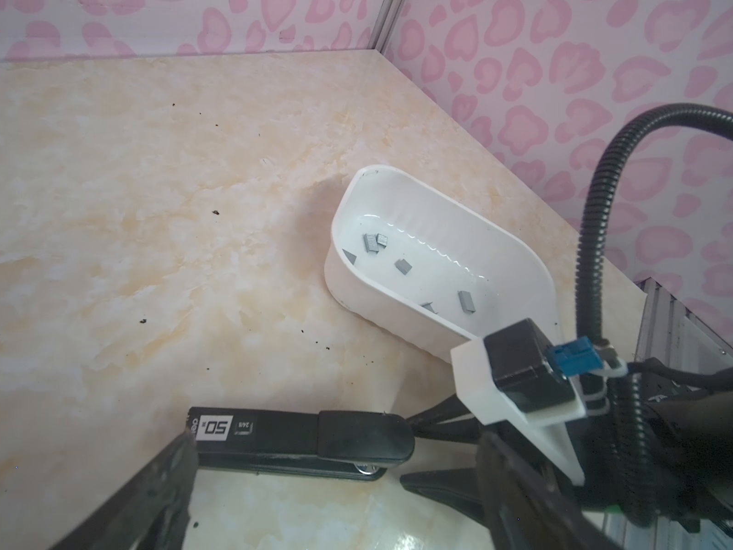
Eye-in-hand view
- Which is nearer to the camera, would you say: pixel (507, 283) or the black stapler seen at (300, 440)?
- Closer: the black stapler seen at (300, 440)
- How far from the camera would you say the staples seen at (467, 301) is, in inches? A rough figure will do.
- 15 in, roughly.
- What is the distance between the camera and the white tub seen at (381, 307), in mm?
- Depth: 283 mm.
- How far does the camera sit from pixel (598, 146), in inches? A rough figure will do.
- Roughly 24 in.
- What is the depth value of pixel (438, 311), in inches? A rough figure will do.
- Somewhere near 14 in.
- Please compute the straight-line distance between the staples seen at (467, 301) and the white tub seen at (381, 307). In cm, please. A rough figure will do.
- Roughly 15 cm.
